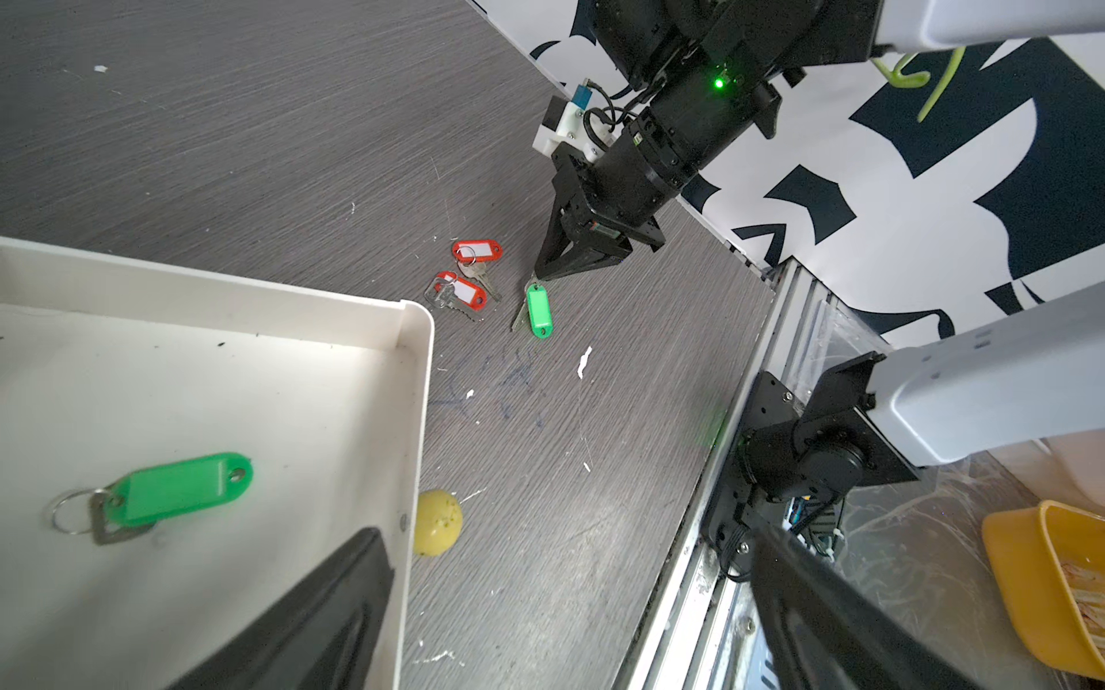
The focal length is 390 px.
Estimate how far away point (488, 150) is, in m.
0.440
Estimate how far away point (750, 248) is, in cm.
61.1
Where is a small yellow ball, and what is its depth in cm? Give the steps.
Pixel: (437, 521)
Edges: (415, 521), (462, 525)
Apparent size = sqrt((462 - 415)^2 + (525 - 521)^2) = 47 px
Physical size: about 2.2 cm
Depth = focal length * physical size / apparent size = 390 * 2.2 / 47 = 18.3 cm
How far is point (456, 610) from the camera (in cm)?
25.9
